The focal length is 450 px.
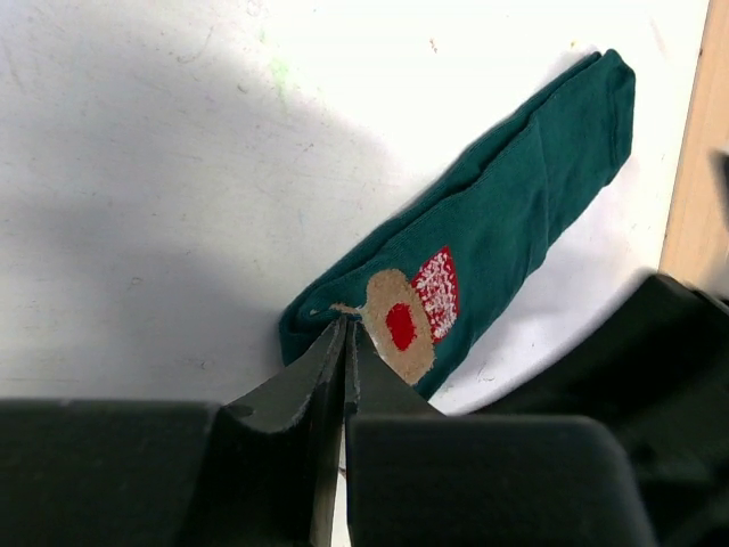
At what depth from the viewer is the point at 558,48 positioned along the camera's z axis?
21.2 centimetres

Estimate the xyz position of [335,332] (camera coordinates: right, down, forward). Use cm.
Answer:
(-0.8, 1.6, 12.8)

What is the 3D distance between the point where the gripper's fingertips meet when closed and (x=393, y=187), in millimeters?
55

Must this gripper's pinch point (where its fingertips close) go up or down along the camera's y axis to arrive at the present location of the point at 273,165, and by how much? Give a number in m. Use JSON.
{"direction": "up", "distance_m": 0.049}

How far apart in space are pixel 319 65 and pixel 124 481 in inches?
4.83

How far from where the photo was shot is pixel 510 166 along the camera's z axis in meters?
0.199

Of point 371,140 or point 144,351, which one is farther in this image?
point 371,140

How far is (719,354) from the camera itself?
0.143 metres

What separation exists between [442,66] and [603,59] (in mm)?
131

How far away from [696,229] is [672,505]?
399 mm

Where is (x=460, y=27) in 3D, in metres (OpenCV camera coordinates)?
(0.036, -0.091, 0.163)

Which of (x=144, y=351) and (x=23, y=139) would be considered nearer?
(x=23, y=139)

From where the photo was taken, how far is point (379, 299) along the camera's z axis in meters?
0.164

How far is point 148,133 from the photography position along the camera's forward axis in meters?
0.103

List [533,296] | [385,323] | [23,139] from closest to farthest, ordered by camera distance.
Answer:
[23,139] < [385,323] < [533,296]

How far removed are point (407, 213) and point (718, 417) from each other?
115 millimetres

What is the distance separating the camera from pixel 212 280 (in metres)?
0.126

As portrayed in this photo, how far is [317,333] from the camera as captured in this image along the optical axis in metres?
0.152

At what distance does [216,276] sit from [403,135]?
0.082 meters

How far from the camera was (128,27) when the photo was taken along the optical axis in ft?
0.309

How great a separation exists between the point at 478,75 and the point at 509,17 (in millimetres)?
29

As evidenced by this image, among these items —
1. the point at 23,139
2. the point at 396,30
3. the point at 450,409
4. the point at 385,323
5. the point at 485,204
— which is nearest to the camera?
the point at 23,139

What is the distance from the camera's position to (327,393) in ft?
0.283

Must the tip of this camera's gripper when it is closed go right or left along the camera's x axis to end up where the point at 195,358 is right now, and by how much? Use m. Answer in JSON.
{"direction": "left", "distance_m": 0.043}

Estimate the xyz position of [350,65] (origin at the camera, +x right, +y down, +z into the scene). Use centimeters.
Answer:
(-0.4, -6.4, 13.5)

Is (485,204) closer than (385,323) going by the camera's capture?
No

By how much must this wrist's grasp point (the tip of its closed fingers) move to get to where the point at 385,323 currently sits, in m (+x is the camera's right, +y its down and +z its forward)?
(0.014, 0.000, 0.020)
